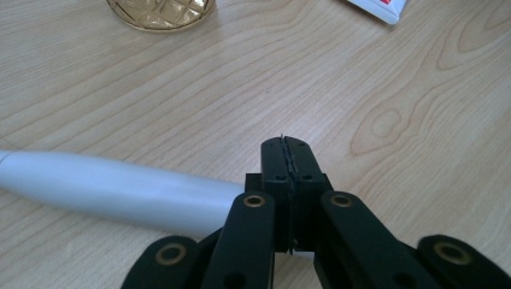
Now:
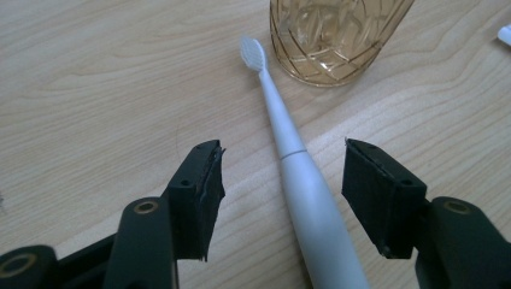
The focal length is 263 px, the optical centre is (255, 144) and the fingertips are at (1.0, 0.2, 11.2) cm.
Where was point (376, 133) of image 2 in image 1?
[216, 68]
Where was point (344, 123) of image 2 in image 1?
[183, 63]
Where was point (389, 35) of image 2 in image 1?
out of view
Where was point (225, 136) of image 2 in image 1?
[49, 85]
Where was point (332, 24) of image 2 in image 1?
out of view
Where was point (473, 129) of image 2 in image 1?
[307, 59]
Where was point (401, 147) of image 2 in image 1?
[241, 79]
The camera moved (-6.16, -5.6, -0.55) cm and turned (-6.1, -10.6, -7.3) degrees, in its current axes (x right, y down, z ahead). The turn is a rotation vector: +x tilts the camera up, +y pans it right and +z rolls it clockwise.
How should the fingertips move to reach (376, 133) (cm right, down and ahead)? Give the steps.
In image 1: (216, 68)
Lens distortion: small
Corrected for the turn = (216, 68) rotated by (6.1, 10.6, 7.3) degrees = (276, 36)
Parallax in x = 276 − 376 = -100 px
Pixels from centre = 276 − 255 = 21 px
Depth = (focal length × move right − pixels from centre × move ahead) ÷ parallax = (263 × (-6.16) − 21 × (-0.55)) ÷ (-100) = (-1620.08 − (-11.55)) ÷ (-100) = -1608.53 ÷ (-100) = 16.1 cm
Right of the camera = (x − centre x) × depth ÷ focal length = (376 − 255) × 16.1 ÷ 263 = 7.4 cm
Down from the camera = (y − centre y) × depth ÷ focal length = (133 − 144) × 16.1 ÷ 263 = -0.7 cm
Offset = (right, down, depth) − fingertips = (7.4, -0.7, 16.1) − (1.0, 0.2, 11.2) = (6.4, -0.9, 4.9) cm
Between the fingers? no
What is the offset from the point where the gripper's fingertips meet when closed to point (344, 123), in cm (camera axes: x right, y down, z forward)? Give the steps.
In image 1: (183, 63)
Lens distortion: small
Corrected for the turn = (183, 63) rotated by (6.1, 10.6, 7.3) degrees = (244, 28)
Parallax in x = 244 − 344 = -100 px
Pixels from centre = 244 − 255 = -11 px
Depth = (focal length × move right − pixels from centre × move ahead) ÷ parallax = (263 × (-6.16) − (-11) × (-0.55)) ÷ (-100) = (-1620.08 − 6.05) ÷ (-100) = -1626.13 ÷ (-100) = 16.3 cm
Right of the camera = (x − centre x) × depth ÷ focal length = (344 − 255) × 16.3 ÷ 263 = 5.5 cm
Down from the camera = (y − centre y) × depth ÷ focal length = (123 − 144) × 16.3 ÷ 263 = -1.3 cm
Offset = (right, down, depth) − fingertips = (5.5, -1.3, 16.3) − (1.0, 0.2, 11.2) = (4.5, -1.5, 5.1) cm
Between the fingers? no
